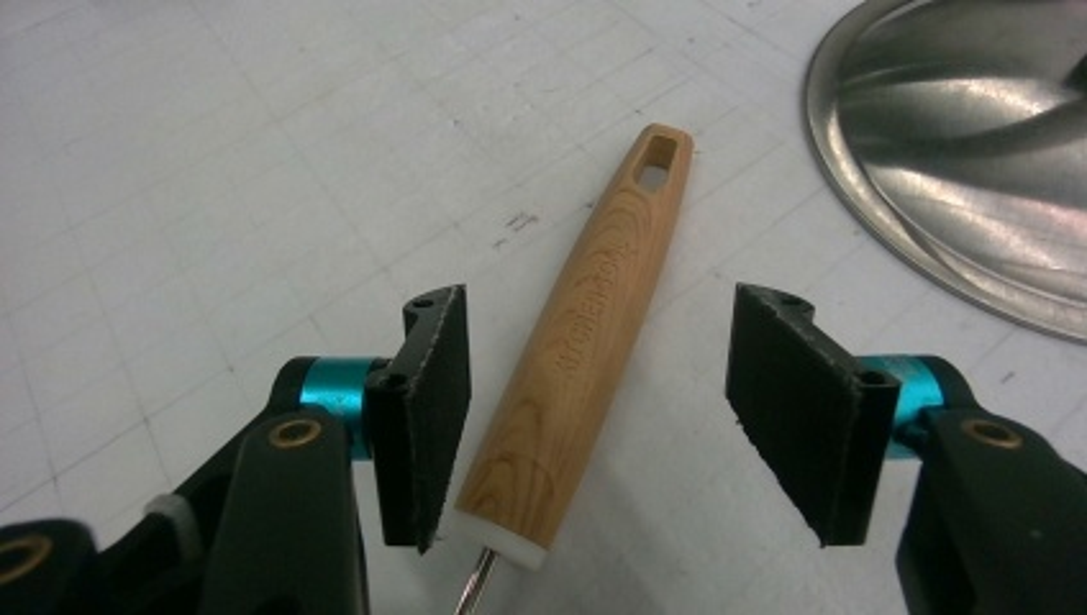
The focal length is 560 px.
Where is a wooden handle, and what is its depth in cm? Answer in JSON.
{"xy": [529, 462], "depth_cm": 11.3}
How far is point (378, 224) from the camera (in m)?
0.167
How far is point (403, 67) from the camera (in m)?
0.200
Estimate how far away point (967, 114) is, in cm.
16.1
